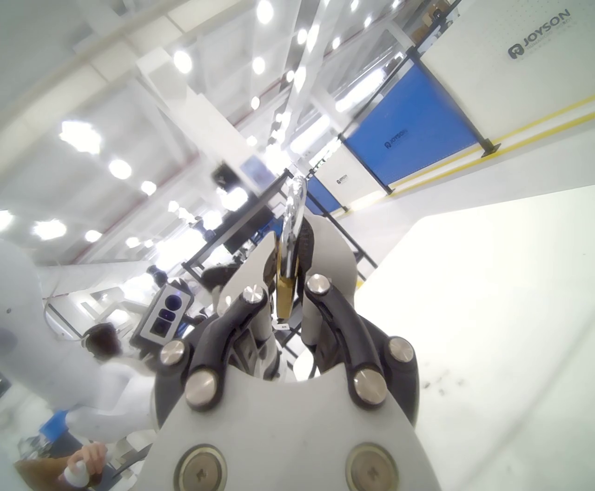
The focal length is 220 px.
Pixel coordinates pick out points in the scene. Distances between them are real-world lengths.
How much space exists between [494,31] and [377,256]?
6.197 ft

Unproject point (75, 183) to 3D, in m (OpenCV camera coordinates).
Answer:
(-3.988, -0.936, 3.889)

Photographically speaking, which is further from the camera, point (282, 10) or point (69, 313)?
point (69, 313)

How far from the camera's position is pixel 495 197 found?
1.43m

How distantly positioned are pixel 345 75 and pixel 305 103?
160.3 cm

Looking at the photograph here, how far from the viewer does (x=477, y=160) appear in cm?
193.4

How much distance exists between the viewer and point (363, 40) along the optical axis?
590.5 centimetres

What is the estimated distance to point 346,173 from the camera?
11.362ft

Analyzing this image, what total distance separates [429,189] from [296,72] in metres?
5.21

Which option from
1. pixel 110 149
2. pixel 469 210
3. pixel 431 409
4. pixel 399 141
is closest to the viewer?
pixel 431 409

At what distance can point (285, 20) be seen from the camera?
14.063ft

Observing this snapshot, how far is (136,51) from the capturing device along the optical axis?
2.88m

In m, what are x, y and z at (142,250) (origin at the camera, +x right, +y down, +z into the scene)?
(-4.481, 0.485, 6.579)

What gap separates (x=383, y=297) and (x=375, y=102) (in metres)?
2.52

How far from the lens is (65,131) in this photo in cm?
309.0

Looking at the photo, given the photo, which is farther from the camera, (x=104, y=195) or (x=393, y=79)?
(x=104, y=195)

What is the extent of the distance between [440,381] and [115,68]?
4.36 m

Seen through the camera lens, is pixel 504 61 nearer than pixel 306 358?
No

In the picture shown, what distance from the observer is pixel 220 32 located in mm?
3622

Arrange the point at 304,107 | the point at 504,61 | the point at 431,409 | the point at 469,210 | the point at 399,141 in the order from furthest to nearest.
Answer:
the point at 304,107 → the point at 399,141 → the point at 504,61 → the point at 469,210 → the point at 431,409

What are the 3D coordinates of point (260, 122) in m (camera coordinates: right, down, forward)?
(-0.913, -3.130, 6.193)

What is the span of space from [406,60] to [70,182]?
5.40 meters

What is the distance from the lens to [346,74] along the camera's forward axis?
6606 mm
